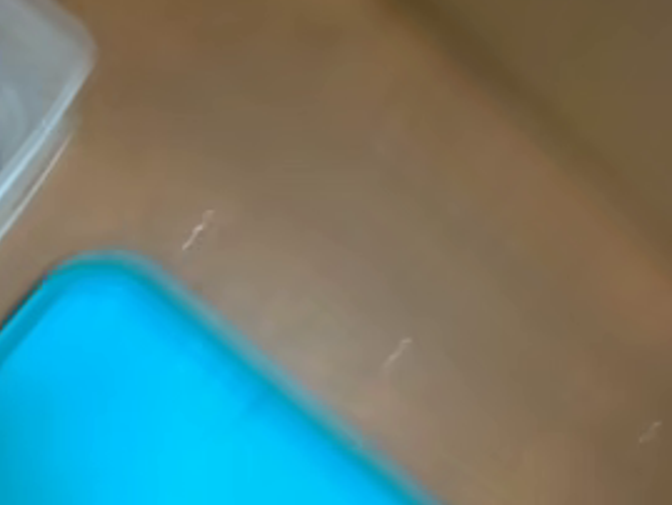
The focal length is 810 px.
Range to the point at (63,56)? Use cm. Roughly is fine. 51 cm.
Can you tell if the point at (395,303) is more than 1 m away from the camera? No.
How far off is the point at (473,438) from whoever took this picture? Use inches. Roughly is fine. 23 in.
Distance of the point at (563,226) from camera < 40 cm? No.
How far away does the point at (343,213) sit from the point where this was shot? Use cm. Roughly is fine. 58 cm.
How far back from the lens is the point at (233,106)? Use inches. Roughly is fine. 22 in.
